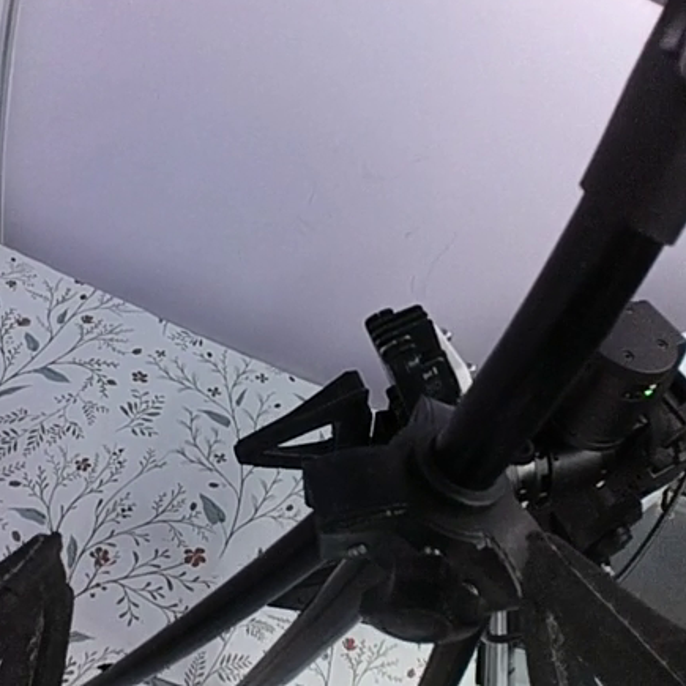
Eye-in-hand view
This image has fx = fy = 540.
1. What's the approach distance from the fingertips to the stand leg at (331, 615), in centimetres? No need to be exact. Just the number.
4
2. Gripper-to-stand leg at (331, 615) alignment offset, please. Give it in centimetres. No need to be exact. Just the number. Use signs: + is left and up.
[-1, -8]
